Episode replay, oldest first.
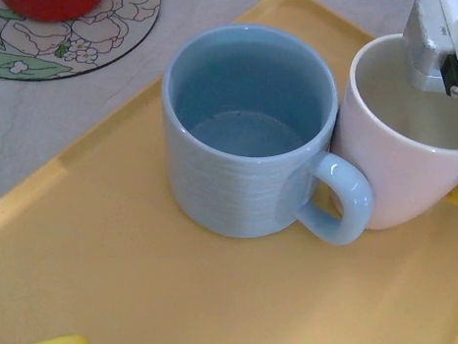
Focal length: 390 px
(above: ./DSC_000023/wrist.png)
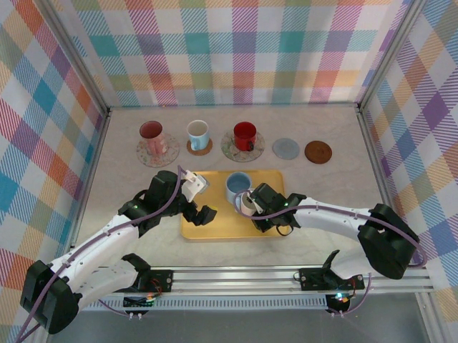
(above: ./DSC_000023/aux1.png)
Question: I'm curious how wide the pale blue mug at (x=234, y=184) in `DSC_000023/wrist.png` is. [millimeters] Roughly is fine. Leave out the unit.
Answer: 86

